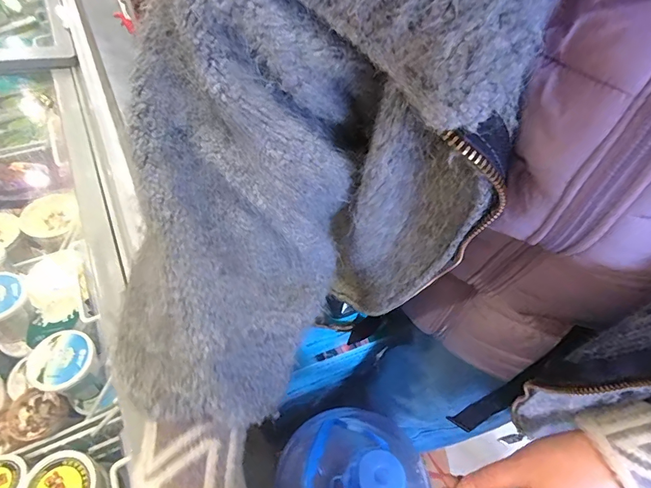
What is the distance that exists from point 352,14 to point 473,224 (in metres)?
0.11

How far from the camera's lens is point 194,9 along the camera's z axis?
179 mm

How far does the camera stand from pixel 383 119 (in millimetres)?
202

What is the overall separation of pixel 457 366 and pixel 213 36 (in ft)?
1.60

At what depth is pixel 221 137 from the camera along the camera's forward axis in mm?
231

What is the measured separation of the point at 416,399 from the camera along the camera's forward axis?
0.63 meters

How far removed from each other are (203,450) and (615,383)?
24.2cm

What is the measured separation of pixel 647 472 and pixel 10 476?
1.910ft

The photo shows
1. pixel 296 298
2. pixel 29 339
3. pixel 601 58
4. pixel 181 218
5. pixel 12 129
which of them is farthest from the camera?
pixel 12 129

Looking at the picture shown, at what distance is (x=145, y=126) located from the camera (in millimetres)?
222

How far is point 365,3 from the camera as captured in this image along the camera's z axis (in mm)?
160

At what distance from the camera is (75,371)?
0.43 m

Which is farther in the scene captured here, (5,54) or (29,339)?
(5,54)

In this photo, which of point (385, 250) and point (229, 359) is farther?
point (385, 250)

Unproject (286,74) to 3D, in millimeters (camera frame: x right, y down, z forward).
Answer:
(-19, -82, 191)

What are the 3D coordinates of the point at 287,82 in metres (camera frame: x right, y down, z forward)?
(-0.019, -0.079, 0.195)

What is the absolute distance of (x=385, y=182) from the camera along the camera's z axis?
0.759 ft

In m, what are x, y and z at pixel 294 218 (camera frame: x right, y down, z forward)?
(-0.019, -0.016, 0.243)

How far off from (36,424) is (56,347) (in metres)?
0.09

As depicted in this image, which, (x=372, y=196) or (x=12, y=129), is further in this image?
(x=12, y=129)

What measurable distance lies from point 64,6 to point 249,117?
2.381 feet

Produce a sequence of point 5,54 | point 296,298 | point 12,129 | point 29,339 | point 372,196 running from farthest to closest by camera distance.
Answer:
point 12,129
point 5,54
point 29,339
point 296,298
point 372,196

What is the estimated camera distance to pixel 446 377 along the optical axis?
0.55 metres
